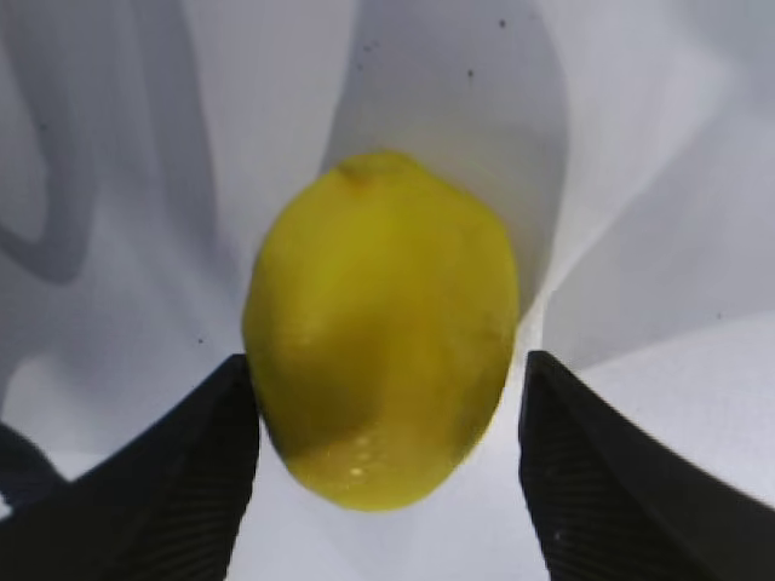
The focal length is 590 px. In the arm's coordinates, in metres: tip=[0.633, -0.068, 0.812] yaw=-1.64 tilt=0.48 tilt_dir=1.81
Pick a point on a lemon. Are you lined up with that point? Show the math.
Lemon: at (382, 381)
Going straight down, the gripper lands at: (384, 393)
Offset right in the image ≈ 0.005 m
Offset up in the image ≈ 0.016 m
Image right, in the arm's axes = (cos(yaw), sin(yaw)) = (cos(-1.64), sin(-1.64)) = (-0.069, -0.998)
Image up, in the arm's axes = (-sin(yaw), cos(yaw)) = (0.998, -0.069)
Move = offset right * image right + offset up * image up = 0.005 * (-0.069, -0.998) + 0.016 * (0.998, -0.069) = (0.016, -0.006) m
New position = tip + move = (0.633, -0.068) + (0.016, -0.006) = (0.649, -0.074) m
Length of the move = sqrt(0.016^2 + (-0.006)^2) = 0.017 m
Lined up (within 0.02 m)? 0.017 < 0.02, so yes
